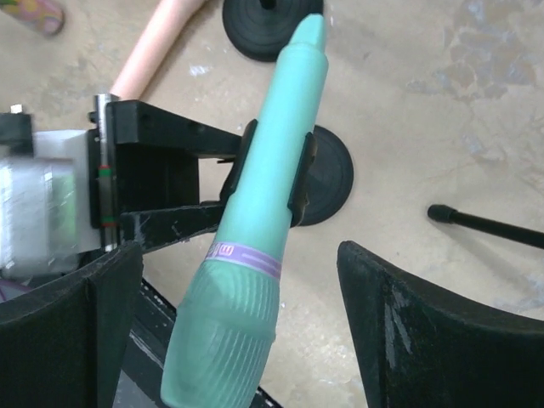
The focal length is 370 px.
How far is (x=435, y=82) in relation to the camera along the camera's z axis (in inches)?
15.32

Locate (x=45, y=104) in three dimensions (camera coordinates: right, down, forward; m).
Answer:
(-0.308, -0.136, 0.479)

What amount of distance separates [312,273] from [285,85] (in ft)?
0.863

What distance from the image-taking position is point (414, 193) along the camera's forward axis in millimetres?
398

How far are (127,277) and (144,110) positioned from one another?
0.086 m

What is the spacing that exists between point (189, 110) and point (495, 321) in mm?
418

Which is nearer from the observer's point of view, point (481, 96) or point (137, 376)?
point (481, 96)

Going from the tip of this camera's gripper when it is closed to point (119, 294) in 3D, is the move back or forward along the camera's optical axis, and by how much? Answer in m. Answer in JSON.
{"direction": "back", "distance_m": 0.032}

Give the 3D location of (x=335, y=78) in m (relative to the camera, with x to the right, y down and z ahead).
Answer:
(0.068, -0.136, 0.407)

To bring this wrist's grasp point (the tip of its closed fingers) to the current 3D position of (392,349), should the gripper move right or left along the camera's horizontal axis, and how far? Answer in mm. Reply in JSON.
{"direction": "right", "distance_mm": 45}

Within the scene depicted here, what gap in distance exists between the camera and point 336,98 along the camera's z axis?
408 millimetres

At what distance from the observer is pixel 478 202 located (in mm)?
387

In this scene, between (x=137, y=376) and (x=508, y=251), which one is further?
(x=137, y=376)

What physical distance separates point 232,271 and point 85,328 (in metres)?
0.074

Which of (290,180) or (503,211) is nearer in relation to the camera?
(290,180)

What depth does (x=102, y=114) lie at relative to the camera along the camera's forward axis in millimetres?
177

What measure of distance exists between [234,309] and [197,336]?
0.059 ft

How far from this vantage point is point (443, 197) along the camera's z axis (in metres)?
0.392

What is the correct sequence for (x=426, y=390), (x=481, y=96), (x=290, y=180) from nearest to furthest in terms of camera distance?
(x=426, y=390), (x=290, y=180), (x=481, y=96)

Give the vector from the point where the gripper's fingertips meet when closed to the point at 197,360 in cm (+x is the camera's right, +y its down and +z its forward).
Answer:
(-1.6, 4.4, -0.7)

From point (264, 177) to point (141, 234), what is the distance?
66 millimetres

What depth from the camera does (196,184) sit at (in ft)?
0.818

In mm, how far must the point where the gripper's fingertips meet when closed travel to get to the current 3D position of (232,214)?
34

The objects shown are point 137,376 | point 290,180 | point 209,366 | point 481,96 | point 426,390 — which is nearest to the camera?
point 426,390

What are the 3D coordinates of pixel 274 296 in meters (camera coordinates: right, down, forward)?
(0.001, 0.042, 0.166)

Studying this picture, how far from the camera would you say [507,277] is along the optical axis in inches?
15.14

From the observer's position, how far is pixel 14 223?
116mm
